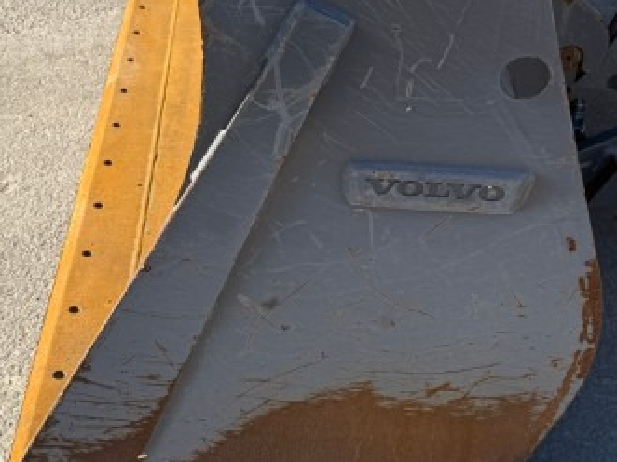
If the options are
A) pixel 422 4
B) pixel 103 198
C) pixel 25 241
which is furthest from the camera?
pixel 25 241

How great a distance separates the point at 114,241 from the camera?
7.59ft

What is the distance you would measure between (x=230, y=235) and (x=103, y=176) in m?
0.71

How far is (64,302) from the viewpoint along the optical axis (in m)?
2.18

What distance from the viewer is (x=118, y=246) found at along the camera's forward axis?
230 cm

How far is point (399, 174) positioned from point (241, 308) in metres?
0.31

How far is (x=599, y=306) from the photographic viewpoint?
1926 millimetres

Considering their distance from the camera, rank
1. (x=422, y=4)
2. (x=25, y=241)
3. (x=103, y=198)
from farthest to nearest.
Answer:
(x=25, y=241) → (x=103, y=198) → (x=422, y=4)

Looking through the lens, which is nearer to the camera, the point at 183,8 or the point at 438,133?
the point at 438,133

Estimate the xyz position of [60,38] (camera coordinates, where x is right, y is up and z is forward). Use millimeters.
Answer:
(-738, 572, 3761)

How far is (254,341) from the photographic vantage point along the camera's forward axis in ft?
6.31

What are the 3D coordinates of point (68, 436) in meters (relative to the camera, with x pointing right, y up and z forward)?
(-0.36, -0.31, 1.96)

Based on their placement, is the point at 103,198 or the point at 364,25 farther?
the point at 103,198

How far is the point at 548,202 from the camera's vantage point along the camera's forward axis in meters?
1.85

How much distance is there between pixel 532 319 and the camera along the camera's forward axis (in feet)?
6.29

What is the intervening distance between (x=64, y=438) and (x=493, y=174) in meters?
0.75

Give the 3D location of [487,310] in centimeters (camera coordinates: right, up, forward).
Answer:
(26, -11, 191)

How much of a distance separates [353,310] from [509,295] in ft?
0.75

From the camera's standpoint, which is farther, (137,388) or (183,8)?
(183,8)

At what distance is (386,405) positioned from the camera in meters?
1.99

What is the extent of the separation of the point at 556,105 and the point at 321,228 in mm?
375

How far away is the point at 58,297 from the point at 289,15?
721 mm

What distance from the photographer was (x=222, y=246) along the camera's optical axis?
72.5 inches
